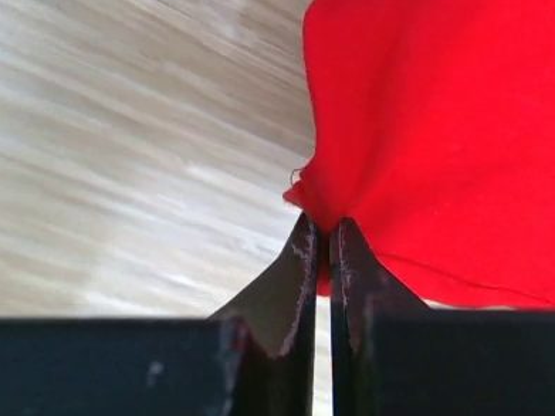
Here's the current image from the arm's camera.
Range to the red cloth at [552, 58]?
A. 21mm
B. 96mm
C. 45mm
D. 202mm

D

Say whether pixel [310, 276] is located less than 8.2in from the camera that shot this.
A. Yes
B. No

A

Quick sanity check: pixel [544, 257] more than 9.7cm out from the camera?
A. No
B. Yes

B

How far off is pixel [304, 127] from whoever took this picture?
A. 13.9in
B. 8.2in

B

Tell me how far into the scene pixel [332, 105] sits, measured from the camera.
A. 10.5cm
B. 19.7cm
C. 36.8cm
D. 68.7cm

B

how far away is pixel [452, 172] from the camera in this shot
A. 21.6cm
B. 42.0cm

A

